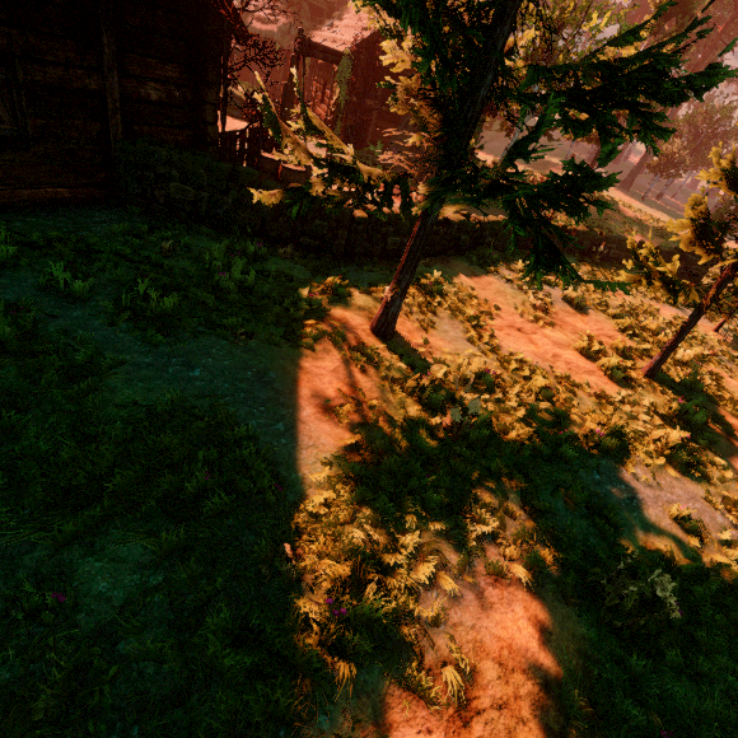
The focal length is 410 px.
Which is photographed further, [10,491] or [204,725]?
[10,491]

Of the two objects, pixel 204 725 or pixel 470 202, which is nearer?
pixel 204 725

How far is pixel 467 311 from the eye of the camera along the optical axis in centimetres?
880

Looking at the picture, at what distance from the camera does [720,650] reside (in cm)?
439

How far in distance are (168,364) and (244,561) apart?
2.68m

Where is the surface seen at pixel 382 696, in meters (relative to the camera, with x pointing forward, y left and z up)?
(3.08, -0.11, -2.50)

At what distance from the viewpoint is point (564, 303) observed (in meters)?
11.0

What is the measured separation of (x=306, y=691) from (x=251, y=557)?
1.05 meters

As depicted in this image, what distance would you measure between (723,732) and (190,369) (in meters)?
6.63

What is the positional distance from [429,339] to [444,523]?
12.7 ft

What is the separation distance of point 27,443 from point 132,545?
1379 mm

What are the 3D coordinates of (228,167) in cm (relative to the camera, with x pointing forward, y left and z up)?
(788, 267, 385)

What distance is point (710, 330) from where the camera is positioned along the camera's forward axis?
13.7 meters

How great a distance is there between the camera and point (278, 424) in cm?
478

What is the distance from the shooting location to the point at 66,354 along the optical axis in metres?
4.73

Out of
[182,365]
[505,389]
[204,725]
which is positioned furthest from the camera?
[505,389]

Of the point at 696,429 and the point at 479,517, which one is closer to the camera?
the point at 479,517

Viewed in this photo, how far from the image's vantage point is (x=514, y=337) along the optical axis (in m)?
8.67

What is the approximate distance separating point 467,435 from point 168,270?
5.35 m

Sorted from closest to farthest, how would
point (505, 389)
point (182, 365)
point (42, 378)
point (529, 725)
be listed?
point (529, 725) < point (42, 378) < point (182, 365) < point (505, 389)

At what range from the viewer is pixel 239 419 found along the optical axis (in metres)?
4.64

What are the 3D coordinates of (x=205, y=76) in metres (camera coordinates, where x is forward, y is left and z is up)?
(8.25, 3.24, 5.81)

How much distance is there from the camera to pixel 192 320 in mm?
5881
